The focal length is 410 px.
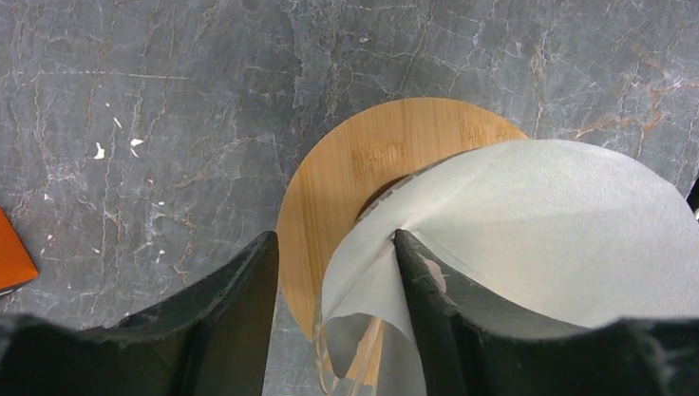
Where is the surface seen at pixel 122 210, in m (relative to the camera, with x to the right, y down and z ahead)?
(-0.146, 0.008, 0.261)

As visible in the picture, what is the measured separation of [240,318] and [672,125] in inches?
11.32

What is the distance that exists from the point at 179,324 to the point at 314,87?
20.7 cm

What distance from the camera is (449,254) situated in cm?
14.7

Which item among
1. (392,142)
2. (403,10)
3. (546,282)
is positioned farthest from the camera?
(403,10)

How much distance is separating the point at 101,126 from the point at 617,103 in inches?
12.85

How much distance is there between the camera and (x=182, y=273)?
0.862 feet

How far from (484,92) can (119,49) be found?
0.233 metres

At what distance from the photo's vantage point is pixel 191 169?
0.259m

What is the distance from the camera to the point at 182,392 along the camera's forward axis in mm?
59

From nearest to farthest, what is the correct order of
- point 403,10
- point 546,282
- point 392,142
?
point 546,282 → point 392,142 → point 403,10

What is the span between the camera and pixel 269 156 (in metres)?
0.258

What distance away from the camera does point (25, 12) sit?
254 millimetres

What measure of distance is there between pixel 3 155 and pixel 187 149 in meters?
0.122

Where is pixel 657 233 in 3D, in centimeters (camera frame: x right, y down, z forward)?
(9.8, 1.1, 13.2)

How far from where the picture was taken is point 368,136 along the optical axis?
16.3cm

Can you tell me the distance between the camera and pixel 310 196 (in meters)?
0.164

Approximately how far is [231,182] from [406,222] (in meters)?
0.151

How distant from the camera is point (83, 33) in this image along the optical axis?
25.5 cm

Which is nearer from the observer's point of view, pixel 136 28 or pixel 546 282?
pixel 546 282

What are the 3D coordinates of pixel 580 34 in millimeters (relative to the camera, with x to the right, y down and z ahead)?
(143, -101, 253)

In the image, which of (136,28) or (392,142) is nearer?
(392,142)
